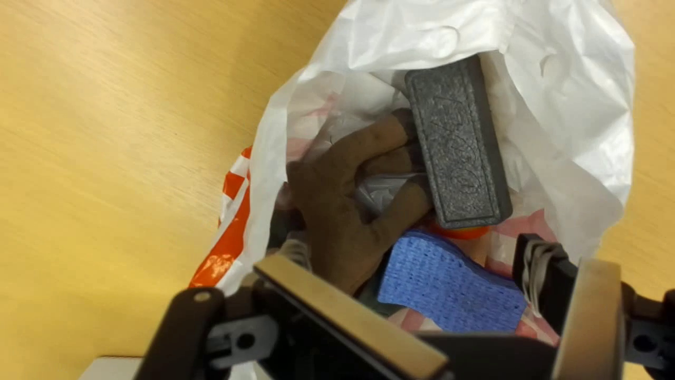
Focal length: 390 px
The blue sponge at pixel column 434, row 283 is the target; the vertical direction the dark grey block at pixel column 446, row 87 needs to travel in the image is down.
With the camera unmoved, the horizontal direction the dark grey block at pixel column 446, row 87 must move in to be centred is left.
